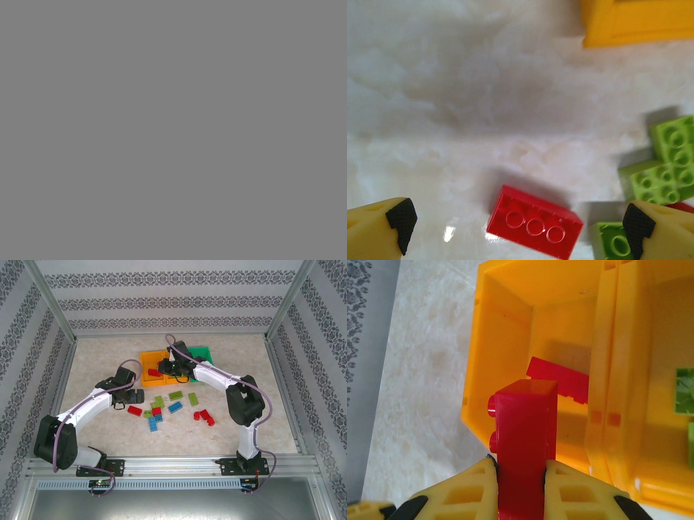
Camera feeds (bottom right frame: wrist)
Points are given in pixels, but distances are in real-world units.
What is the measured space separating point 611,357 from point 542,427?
0.066 m

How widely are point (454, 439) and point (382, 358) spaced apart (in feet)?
1.225

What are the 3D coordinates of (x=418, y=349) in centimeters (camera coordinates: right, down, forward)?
(-19.2, -8.2, 40.1)

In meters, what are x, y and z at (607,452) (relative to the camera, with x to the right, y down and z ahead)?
(0.047, 0.033, 0.115)

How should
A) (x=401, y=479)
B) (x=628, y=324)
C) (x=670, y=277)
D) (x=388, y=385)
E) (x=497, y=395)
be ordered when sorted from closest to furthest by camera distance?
(x=497, y=395) → (x=628, y=324) → (x=670, y=277) → (x=401, y=479) → (x=388, y=385)

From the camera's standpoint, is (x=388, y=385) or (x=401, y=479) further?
(x=388, y=385)

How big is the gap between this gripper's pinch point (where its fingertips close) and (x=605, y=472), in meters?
0.067

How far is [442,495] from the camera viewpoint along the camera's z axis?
63mm

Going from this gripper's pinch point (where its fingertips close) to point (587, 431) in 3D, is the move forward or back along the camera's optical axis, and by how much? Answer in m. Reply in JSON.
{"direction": "forward", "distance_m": 0.028}

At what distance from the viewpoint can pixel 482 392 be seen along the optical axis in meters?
0.194

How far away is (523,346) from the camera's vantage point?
0.237m

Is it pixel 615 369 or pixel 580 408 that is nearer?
pixel 615 369

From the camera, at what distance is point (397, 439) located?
419 mm

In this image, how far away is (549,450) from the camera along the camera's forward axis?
0.090m

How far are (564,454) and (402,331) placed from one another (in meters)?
0.436

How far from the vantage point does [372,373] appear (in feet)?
1.733

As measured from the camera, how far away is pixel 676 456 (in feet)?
0.509

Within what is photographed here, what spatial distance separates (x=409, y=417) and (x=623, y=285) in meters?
0.401

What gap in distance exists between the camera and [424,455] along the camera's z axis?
35.7 centimetres

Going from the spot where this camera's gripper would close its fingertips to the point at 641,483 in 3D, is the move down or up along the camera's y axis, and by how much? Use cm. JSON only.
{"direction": "down", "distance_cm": 2.1}

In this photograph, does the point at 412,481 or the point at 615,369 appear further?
the point at 412,481

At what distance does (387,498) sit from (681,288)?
55.2 cm

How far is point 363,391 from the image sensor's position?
20.42 inches

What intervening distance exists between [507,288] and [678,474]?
20.5 cm

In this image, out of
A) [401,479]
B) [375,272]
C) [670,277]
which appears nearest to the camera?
[670,277]

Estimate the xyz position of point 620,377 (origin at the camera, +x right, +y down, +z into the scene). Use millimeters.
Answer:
(53, -8, 113)

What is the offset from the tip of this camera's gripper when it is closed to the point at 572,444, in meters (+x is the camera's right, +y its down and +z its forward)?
(0.049, 0.014, 0.108)
